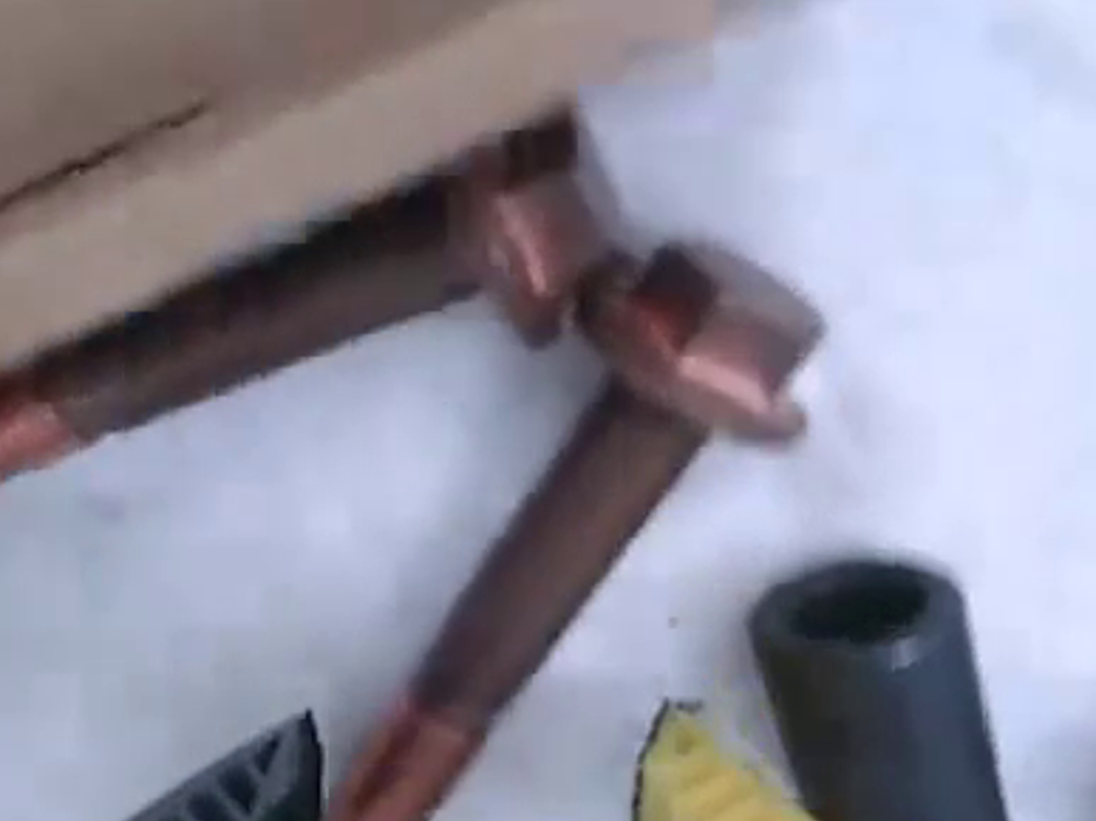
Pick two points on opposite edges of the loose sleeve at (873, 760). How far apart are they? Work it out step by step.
Real size ≈ 1.9 cm
Opposite edges: (793, 778), (989, 736)
Size in pixels = √((989 - 793)² + (778 - 736)²) = 200 px
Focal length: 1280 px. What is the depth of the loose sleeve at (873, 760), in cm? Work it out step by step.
Depth = focal length · real size / size in pixels = 1280 · 1.9 / 200 = 12.2 cm
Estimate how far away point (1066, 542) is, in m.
0.127
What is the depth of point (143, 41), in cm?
10.7
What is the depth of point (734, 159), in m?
0.114
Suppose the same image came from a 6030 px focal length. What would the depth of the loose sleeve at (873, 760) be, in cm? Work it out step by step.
Depth = focal length · real size / size in pixels = 6030 · 1.9 / 200 = 57.3 cm
